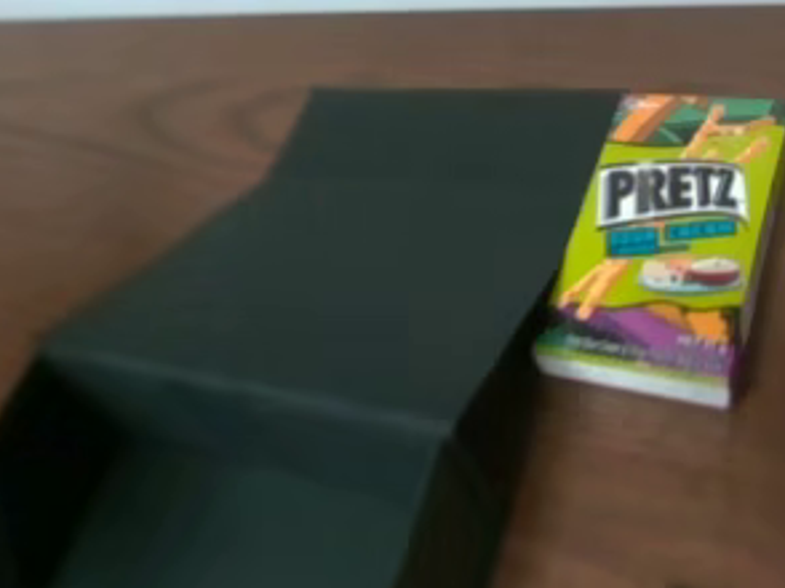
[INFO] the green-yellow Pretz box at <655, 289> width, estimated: 3.0 in
